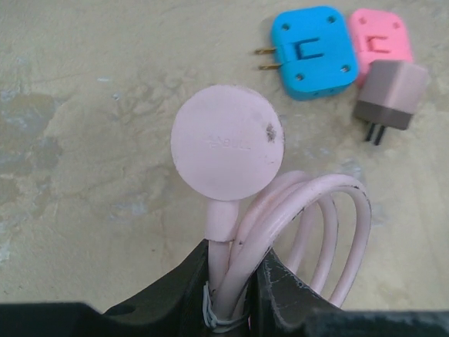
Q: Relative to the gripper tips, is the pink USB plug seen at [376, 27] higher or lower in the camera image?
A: Higher.
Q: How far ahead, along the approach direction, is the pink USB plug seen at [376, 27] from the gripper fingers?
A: 7.9 inches.
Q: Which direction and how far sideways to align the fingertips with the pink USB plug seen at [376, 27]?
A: 4.4 inches to the right.
